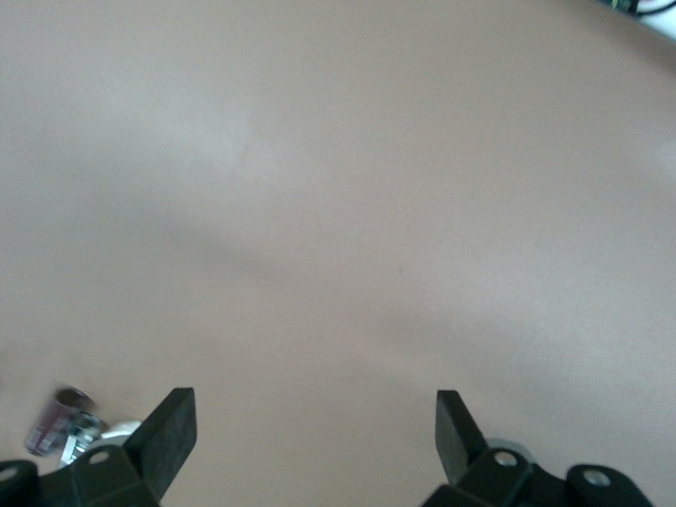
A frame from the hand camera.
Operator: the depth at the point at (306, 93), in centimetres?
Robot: 39 cm
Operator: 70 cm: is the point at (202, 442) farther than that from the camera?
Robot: no
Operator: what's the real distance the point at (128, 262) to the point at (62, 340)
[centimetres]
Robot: 11 cm
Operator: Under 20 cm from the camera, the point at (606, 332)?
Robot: no
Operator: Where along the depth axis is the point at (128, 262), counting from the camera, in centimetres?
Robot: 41 cm
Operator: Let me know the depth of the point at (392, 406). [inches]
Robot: 16 in
